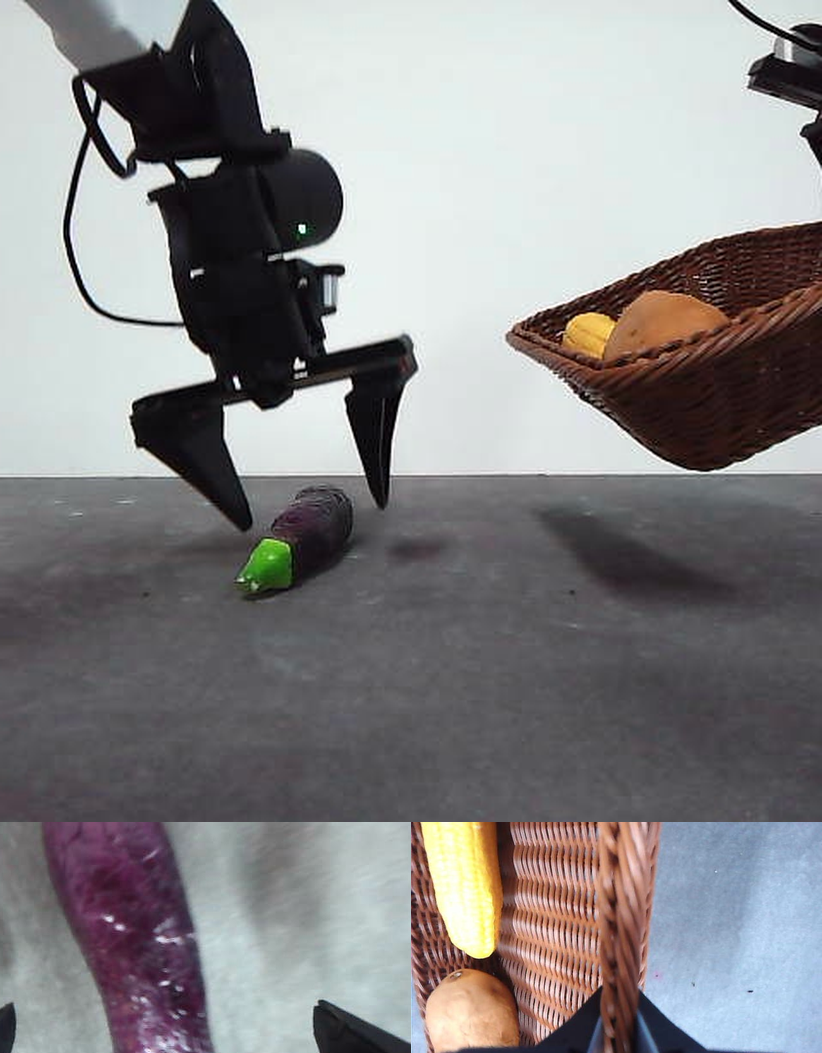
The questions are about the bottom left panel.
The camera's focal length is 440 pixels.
Q: Please report the distance between the fingertips and the eggplant at column 140, row 975. (Unit: cm)
A: 1.6 centimetres
